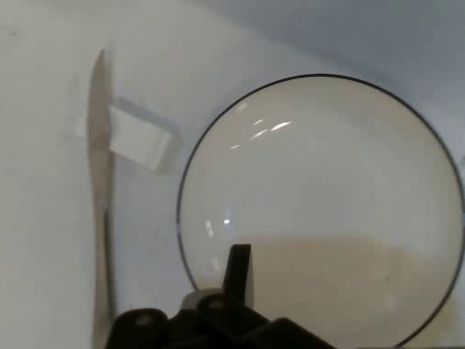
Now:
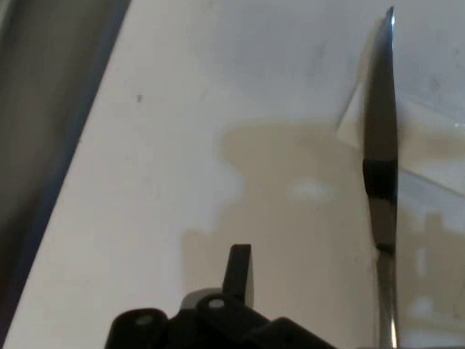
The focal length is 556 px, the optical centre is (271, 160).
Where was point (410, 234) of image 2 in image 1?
[120, 203]
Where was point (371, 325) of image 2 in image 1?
[92, 268]
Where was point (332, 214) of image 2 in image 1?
[72, 191]
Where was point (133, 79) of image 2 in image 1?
out of view
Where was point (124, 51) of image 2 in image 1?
out of view
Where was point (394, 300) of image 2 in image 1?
[108, 249]
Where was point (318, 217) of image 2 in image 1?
[63, 194]
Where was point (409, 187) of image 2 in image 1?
[121, 171]
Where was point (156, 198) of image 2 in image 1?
out of view
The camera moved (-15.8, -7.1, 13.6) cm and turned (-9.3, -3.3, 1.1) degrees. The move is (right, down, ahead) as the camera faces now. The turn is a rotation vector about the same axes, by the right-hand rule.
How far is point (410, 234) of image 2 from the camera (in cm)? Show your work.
Match in image 1: (120, 203)
Lens distortion: small
Without the rotation = (120, 203) rotated by (9.3, 3.3, -1.1) degrees = (154, 115)
Disparity in x = 154 - 410 = -256 px
Pixels from centre = 154 - 271 = -117 px
Depth = (focal length · move right - pixels from centre · move ahead) / disparity = (556 · (-15.8) - (-117) · 13.6) / (-256) = (-8784.8 - (-1591.2)) / (-256) = -7193.6 / (-256) = 28.1 cm
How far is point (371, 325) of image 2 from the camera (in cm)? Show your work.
Match in image 1: (92, 268)
Lens distortion: small
Without the rotation = (92, 268) rotated by (9.3, 3.3, -1.1) degrees = (131, 178)
Disparity in x = 131 - 371 = -240 px
Pixels from centre = 131 - 271 = -140 px
Depth = (focal length · move right - pixels from centre · move ahead) / disparity = (556 · (-15.8) - (-140) · 13.6) / (-240) = (-8784.8 - (-1904)) / (-240) = -6880.8 / (-240) = 28.7 cm
